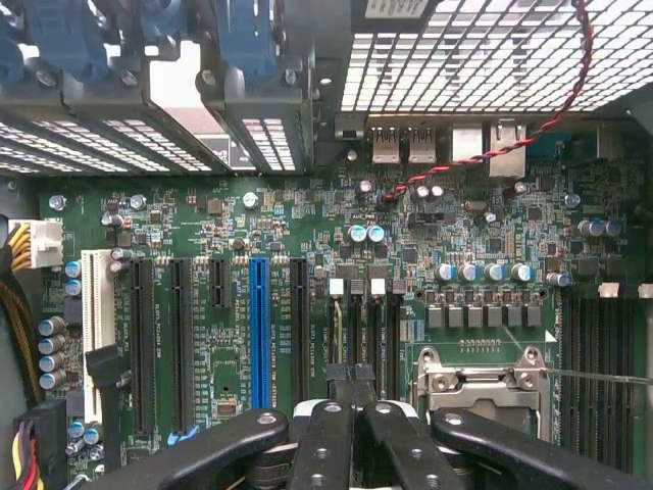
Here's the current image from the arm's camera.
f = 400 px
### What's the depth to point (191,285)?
8.4 in

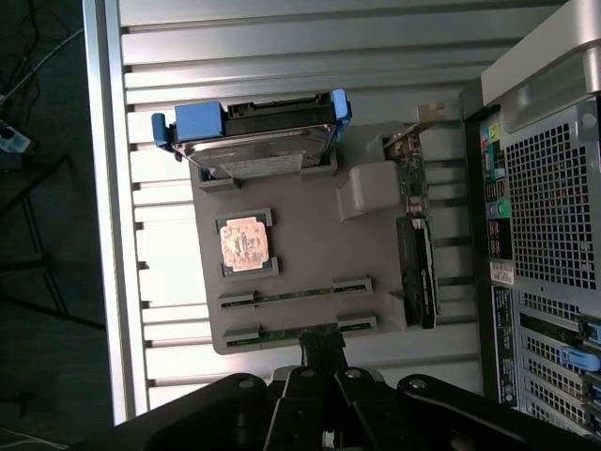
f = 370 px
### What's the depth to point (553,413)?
12.1 in

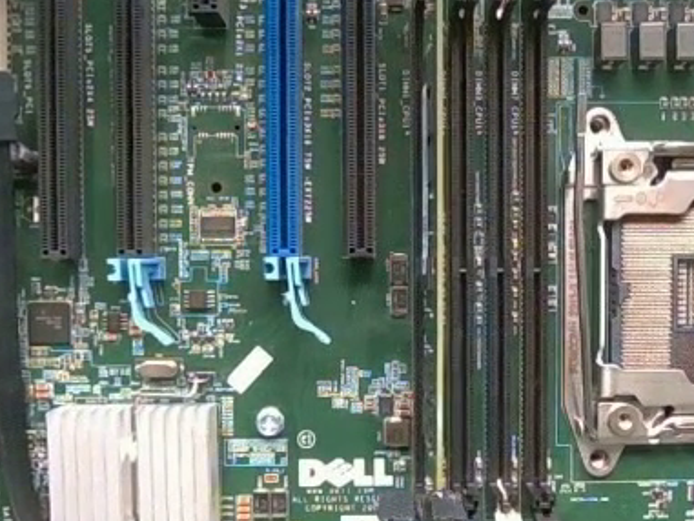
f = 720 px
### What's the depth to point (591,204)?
7.9 in

